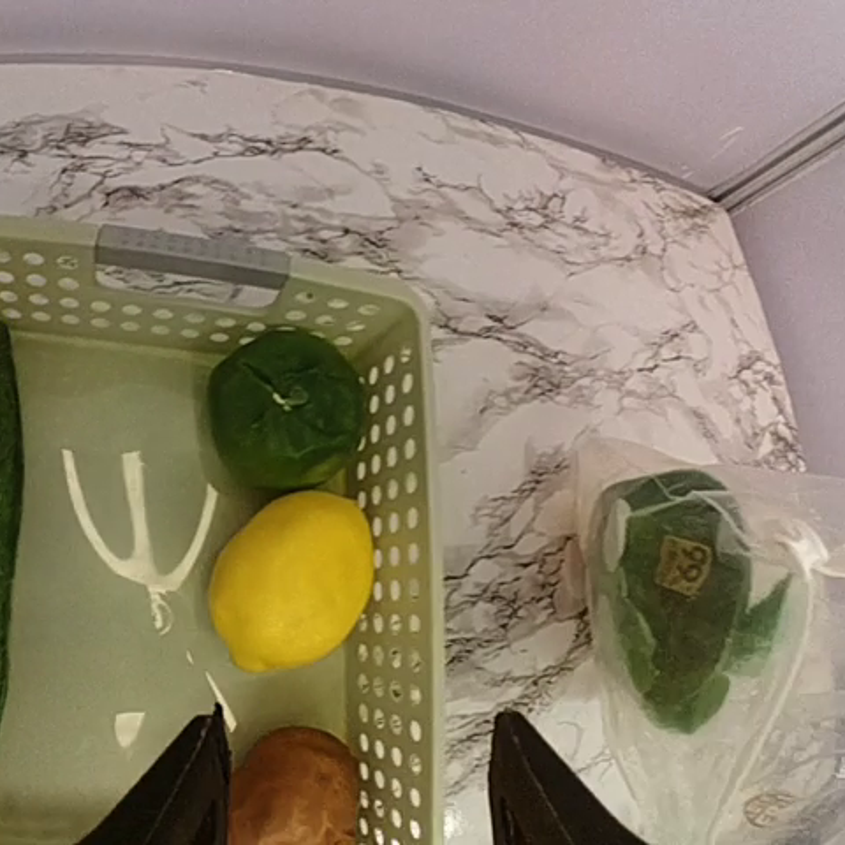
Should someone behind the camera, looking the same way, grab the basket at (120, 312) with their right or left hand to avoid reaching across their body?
left
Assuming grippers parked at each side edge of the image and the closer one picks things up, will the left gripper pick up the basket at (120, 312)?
yes
